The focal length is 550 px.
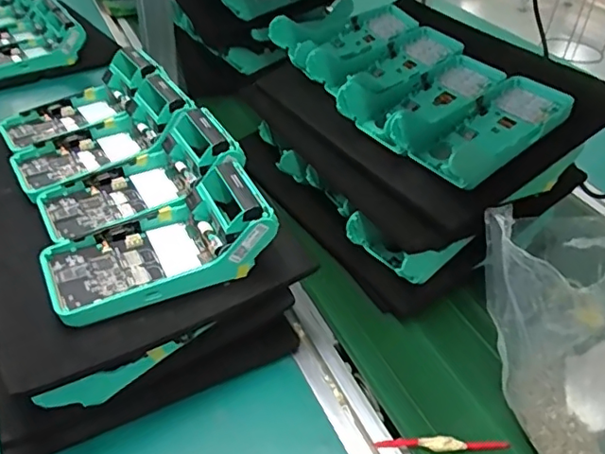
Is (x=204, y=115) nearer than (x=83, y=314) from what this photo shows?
No

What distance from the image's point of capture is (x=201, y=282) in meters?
0.428

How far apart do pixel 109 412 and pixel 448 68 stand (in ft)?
1.597

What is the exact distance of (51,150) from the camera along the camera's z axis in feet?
1.767

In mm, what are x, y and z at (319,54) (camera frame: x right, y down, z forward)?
(20, -193, 614)

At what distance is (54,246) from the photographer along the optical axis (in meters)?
0.431

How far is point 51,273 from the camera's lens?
417 millimetres

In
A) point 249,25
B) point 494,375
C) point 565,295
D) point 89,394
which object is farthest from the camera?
point 249,25

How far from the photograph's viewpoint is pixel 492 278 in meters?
0.432

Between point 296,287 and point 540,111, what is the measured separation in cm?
29.5

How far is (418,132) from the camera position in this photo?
52.7 centimetres

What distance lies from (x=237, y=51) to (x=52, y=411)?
616 millimetres

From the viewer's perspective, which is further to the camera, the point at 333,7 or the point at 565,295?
the point at 333,7

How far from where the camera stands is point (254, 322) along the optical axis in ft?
1.500

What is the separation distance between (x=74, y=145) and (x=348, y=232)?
28.6 cm

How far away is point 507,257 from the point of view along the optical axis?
0.403 m

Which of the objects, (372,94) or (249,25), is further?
(249,25)

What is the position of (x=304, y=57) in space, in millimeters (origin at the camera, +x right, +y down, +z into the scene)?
(3, -192, 620)

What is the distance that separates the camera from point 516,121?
536mm

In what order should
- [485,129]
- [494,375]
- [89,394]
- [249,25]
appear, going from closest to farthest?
[89,394], [494,375], [485,129], [249,25]

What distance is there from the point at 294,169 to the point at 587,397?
1.223 feet

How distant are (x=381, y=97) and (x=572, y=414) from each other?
34.9cm

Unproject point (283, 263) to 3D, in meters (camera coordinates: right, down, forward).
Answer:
(-0.016, 0.030, 0.450)
